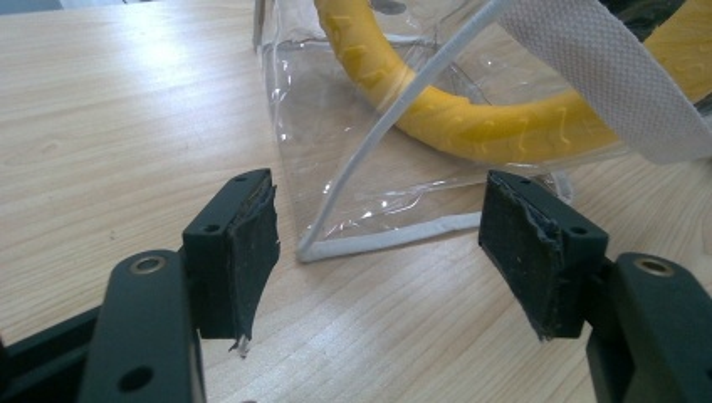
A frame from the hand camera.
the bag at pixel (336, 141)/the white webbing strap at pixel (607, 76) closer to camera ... The white webbing strap
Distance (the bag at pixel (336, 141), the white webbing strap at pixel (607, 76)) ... 17.7 cm
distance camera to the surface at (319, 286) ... 20.0 cm
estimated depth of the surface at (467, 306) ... 20.6 cm
